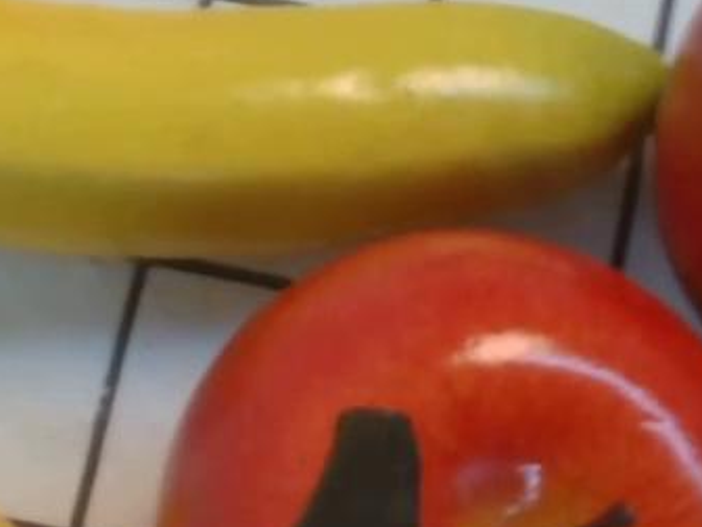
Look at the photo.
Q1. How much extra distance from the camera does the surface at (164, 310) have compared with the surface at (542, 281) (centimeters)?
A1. 6.5

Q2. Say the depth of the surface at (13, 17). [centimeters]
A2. 18.9

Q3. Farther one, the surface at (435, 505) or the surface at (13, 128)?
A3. surface at (13, 128)

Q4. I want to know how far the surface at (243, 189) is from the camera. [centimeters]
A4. 18.8

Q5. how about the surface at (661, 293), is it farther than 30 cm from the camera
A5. No

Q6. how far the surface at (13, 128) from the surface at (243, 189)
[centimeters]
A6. 3.5

